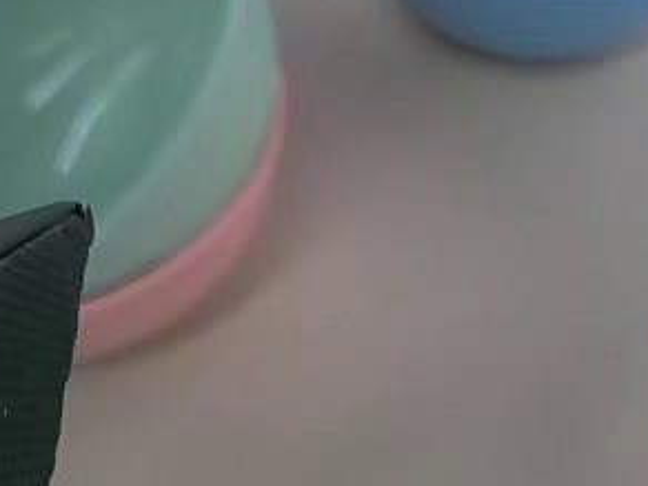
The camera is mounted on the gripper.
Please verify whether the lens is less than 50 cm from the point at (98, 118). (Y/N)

Y

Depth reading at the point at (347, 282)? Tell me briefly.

About 27 cm from the camera.

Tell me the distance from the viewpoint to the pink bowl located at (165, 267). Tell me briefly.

21 cm or so.

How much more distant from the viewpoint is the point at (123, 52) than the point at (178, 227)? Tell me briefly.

6 cm more distance.

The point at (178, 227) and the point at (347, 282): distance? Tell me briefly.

Roughly 8 cm in a straight line.

